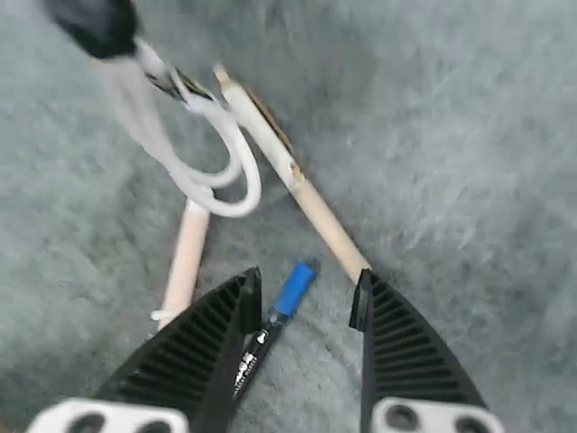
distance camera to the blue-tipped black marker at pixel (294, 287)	198mm
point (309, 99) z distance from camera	220mm
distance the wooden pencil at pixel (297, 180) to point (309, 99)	50mm
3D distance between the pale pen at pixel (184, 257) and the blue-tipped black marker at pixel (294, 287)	56mm
